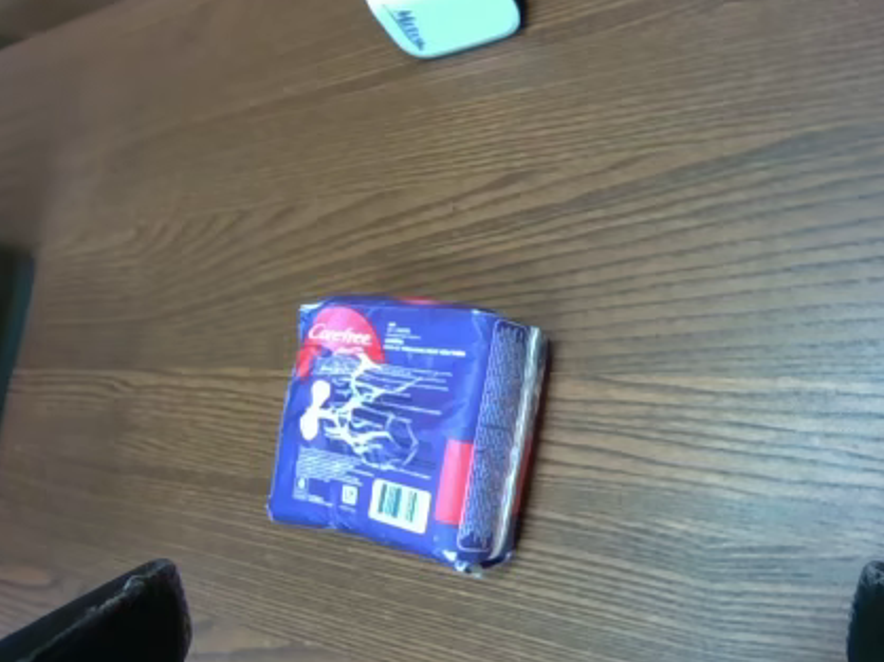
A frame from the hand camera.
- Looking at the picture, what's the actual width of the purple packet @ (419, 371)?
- Around 13.1 centimeters, I'd say.
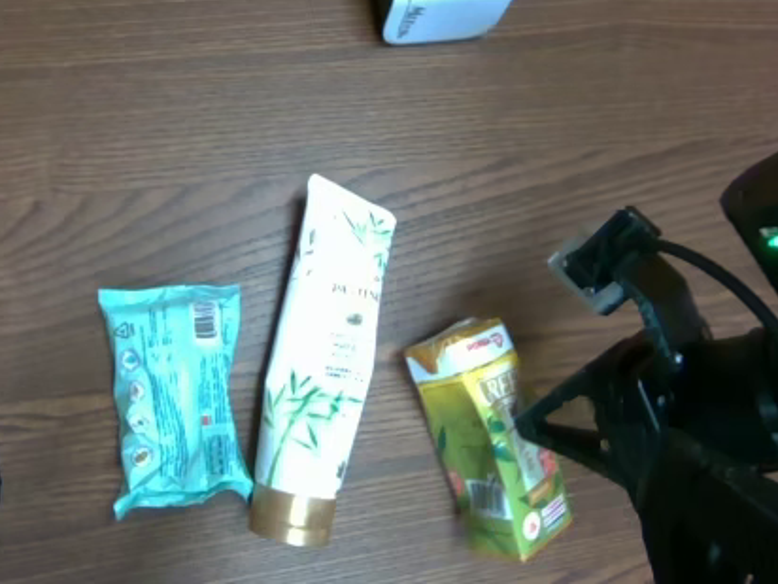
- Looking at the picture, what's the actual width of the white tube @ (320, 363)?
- Around 6.0 centimeters, I'd say.
